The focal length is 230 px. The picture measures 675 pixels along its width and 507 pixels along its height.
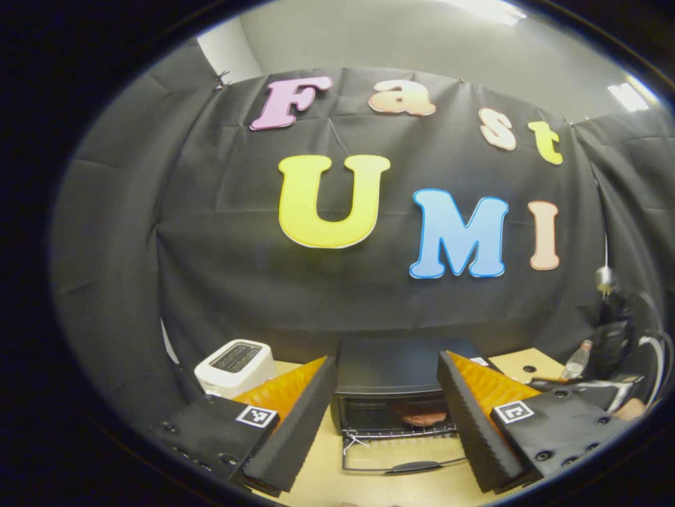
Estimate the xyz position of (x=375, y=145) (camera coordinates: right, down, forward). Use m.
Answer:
(0.109, -0.404, 0.655)

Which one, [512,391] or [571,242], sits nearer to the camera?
[512,391]

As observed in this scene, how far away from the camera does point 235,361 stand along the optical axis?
44.8 centimetres

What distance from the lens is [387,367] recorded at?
0.398m

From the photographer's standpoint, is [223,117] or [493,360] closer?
[493,360]

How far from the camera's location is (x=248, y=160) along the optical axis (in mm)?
683

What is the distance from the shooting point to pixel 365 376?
371 millimetres

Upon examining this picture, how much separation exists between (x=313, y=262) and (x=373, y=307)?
236 mm

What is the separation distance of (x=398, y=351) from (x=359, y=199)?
488 mm

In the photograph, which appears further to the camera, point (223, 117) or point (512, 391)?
point (223, 117)

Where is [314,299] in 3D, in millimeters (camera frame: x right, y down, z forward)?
(-72, 157, 668)

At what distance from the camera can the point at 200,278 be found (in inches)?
27.55

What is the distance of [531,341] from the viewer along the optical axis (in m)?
0.595

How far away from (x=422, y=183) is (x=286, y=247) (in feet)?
1.565

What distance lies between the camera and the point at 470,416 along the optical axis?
0.059 m

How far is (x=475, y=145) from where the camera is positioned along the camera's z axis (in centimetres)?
61.4

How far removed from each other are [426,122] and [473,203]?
0.376m
